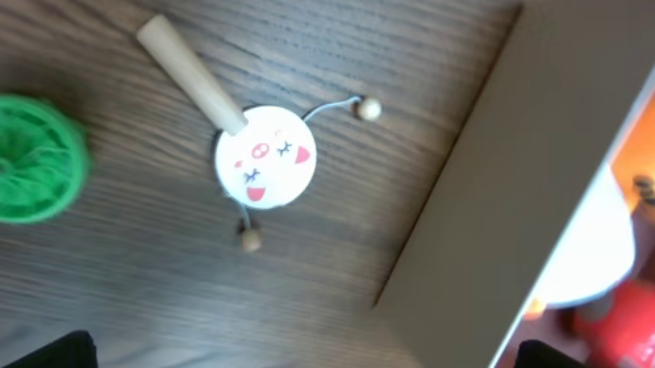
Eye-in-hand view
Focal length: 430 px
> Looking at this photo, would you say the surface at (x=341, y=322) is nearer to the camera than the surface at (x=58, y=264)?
No
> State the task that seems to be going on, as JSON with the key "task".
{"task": "putting toys into a box"}
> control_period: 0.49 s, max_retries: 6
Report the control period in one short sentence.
The control period is 0.49 s.
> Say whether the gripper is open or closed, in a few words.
It is open
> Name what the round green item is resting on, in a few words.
A dark wooden surface
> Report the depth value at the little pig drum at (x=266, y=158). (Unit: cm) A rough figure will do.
Close to 20 cm.
